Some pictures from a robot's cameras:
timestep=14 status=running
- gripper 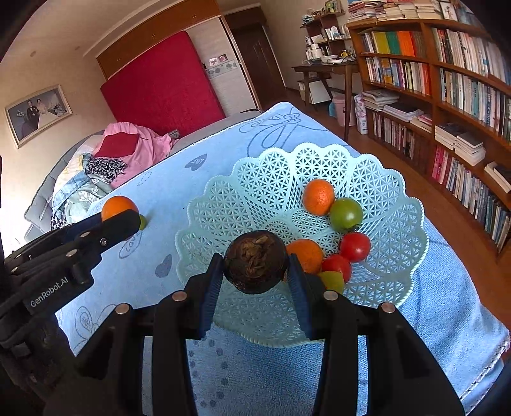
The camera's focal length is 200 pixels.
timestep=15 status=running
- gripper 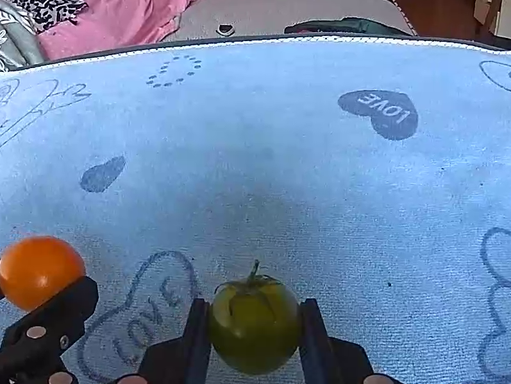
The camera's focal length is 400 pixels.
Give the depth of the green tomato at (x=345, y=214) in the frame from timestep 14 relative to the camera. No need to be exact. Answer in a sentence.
The camera's distance to the green tomato at (x=345, y=214) in the frame from timestep 14 comes out to 170 millimeters.
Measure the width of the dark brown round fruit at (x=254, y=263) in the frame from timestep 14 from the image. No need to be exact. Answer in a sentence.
The true width of the dark brown round fruit at (x=254, y=263) in the frame from timestep 14 is 41 millimeters.
